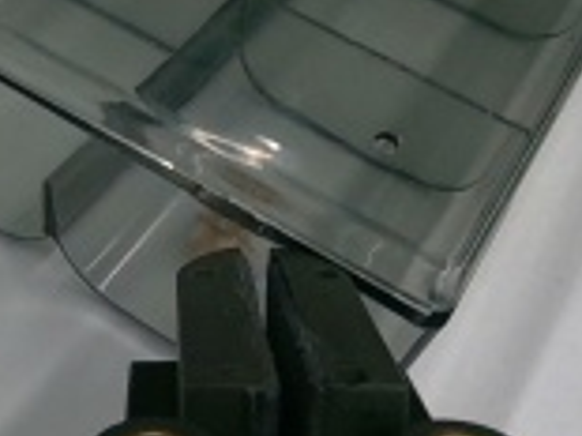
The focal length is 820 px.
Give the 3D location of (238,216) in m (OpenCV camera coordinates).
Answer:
(-0.006, 0.000, 0.091)

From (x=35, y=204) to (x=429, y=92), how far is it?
100 millimetres

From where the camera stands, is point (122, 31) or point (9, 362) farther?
point (122, 31)

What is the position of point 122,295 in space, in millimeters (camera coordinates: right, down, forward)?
(-31, 14, 145)

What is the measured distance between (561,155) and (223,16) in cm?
8.4

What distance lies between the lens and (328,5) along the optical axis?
0.675 feet

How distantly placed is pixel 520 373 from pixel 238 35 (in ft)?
0.286

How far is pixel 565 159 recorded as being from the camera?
19.3 centimetres

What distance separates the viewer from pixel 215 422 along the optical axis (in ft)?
0.243

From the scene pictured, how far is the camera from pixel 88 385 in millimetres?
137

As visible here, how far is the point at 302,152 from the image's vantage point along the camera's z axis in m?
0.176

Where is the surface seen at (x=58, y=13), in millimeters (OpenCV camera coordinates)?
(-54, -47, 186)

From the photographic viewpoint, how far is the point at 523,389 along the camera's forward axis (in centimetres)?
15.6

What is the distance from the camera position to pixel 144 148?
109 mm

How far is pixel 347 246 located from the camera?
0.091 m

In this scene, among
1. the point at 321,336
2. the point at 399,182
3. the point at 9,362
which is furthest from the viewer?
the point at 399,182

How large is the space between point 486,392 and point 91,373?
0.236ft

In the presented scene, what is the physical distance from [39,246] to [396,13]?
0.109m

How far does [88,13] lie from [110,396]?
95mm

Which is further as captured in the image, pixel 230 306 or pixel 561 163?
pixel 561 163

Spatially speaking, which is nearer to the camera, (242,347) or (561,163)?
(242,347)

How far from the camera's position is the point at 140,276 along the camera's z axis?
145 mm

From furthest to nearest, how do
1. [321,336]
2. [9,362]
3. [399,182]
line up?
[399,182]
[9,362]
[321,336]
